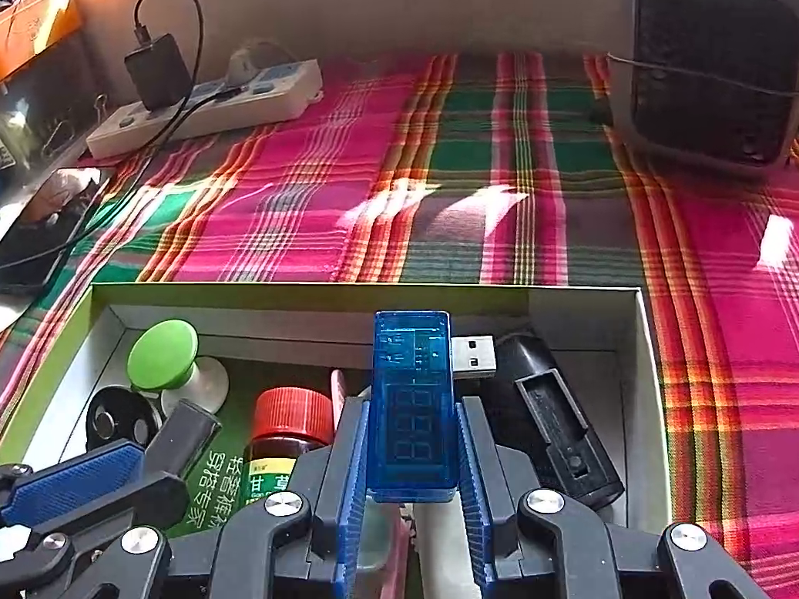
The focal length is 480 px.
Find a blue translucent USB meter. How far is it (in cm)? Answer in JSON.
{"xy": [411, 428], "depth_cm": 12.1}
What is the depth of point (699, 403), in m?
0.149
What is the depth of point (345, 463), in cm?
9.2
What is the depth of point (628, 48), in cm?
21.2
